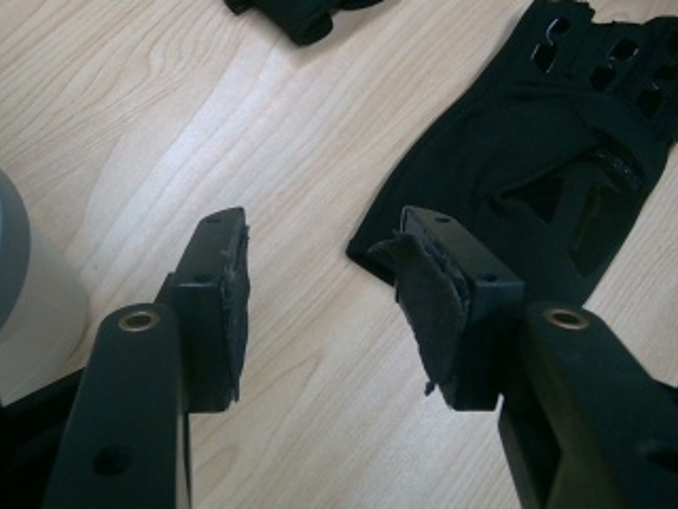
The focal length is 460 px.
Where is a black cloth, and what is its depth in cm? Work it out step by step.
Position in the image: (537, 162)
Opposite edges: (455, 102), (637, 211)
Apparent size = sqrt((637 - 455)^2 + (211 - 102)^2) = 212 px
True size: about 9.6 cm
Depth = focal length * true size / apparent size = 460 * 9.6 / 212 = 20.8 cm
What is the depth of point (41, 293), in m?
0.132
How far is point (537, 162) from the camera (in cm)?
20.7
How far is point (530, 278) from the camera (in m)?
0.187
